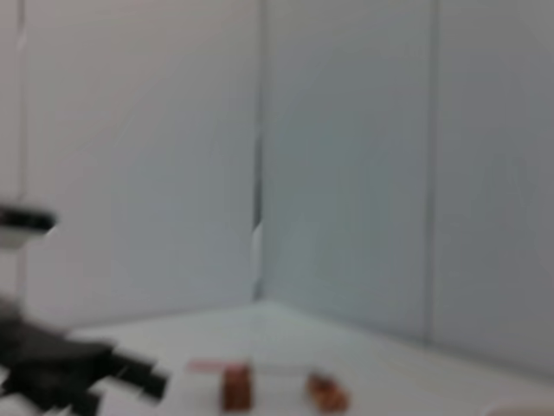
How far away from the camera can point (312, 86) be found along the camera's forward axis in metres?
0.907

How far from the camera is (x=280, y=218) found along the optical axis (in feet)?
3.243

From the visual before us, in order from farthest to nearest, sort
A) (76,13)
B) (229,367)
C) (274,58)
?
(274,58) > (76,13) > (229,367)

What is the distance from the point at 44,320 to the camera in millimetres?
832

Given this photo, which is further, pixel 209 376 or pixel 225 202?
pixel 225 202

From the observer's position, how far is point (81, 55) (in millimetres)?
849

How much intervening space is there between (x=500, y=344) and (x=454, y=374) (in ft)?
0.245

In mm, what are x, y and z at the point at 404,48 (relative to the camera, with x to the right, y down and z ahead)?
(171, -224, 739)

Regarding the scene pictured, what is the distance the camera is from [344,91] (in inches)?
33.14

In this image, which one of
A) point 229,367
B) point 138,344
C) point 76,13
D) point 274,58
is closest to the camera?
point 229,367

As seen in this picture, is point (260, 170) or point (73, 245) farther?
point (260, 170)

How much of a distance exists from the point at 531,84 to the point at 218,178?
56.1 cm

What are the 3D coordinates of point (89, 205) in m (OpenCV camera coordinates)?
(-0.316, -0.005, 0.863)

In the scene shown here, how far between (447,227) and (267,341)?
0.295 m

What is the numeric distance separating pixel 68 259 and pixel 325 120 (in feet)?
1.563

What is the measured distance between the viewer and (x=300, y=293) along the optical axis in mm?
946

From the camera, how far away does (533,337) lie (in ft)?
1.964

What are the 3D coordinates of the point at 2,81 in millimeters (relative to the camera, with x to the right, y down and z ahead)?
(-420, -190, 792)

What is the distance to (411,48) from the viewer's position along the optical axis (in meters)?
0.728

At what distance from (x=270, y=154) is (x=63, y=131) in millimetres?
367

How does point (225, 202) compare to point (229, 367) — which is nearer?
point (229, 367)

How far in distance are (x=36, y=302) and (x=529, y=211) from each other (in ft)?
2.347

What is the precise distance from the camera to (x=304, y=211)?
3.063 ft
